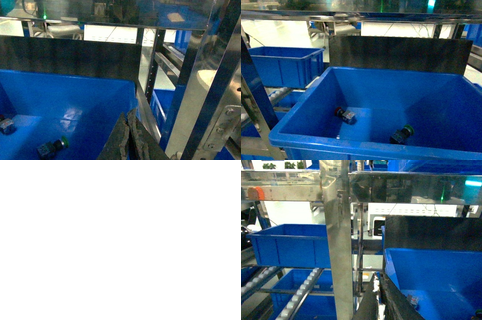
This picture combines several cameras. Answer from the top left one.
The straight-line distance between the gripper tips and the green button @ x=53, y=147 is 0.409 metres.
